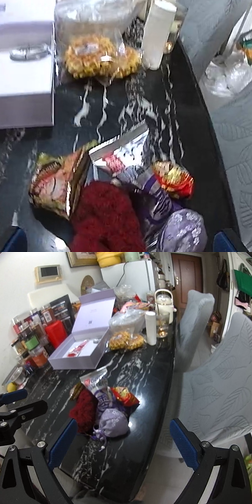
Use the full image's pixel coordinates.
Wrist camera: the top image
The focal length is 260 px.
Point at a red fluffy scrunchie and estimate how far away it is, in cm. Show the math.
Pixel: (108, 239)
Opposite edges: (71, 242), (140, 227)
Span in pixels = √((140 - 71)² + (242 - 227)²) = 71 px
Physical span ≈ 6.4 cm
Distance from the camera = focal length × physical span / span in pixels = 260 × 6.4 / 71 = 23.4 cm
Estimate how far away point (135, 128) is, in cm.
25.1
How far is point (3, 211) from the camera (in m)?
0.269
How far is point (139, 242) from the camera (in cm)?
22.2
